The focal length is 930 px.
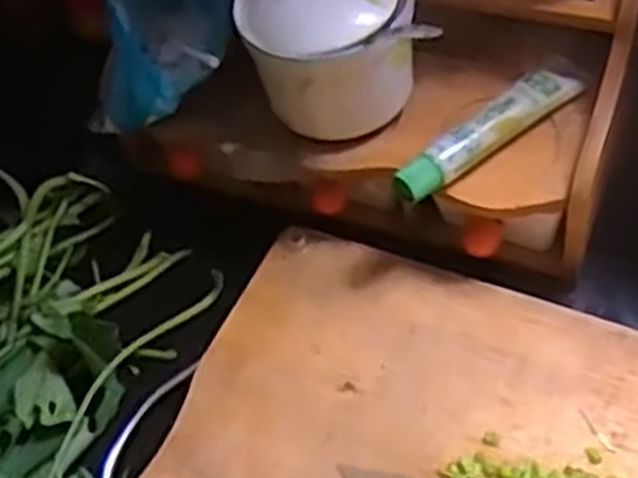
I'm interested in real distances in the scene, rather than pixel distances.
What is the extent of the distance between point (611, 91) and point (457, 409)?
0.199m

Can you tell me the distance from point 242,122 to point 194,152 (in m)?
0.044

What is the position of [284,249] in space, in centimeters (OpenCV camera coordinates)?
(-2.2, 0.7, 59.4)

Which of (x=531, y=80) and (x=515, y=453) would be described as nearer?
(x=515, y=453)

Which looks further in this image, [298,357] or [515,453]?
[298,357]

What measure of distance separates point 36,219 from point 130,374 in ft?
0.387

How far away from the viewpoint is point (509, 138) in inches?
21.02

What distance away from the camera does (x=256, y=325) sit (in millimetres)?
560

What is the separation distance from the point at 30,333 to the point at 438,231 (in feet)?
0.844

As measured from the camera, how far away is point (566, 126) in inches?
21.41

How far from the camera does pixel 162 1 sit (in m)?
0.614

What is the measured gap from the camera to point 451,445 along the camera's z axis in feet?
1.626

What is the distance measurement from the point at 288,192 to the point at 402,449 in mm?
198

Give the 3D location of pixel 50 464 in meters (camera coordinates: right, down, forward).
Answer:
(-0.150, 0.126, 0.531)

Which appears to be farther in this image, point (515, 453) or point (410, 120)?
point (410, 120)

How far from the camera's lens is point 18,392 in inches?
21.08

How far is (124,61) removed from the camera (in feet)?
1.893

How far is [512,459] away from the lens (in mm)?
484

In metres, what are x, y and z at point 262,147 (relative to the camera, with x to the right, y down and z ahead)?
(-0.035, -0.057, 0.587)

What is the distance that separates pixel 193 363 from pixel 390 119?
0.620 ft

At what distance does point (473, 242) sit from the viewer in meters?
0.557
